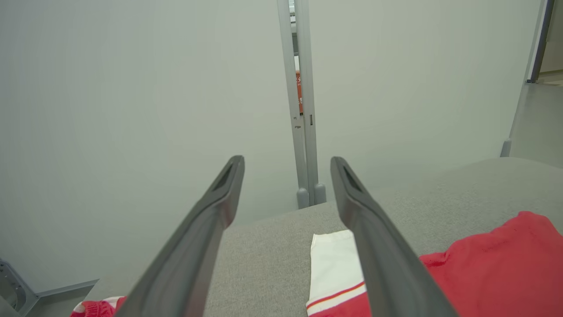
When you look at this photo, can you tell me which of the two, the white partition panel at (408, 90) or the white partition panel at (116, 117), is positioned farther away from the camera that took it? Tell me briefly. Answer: The white partition panel at (408, 90) lies farther out.
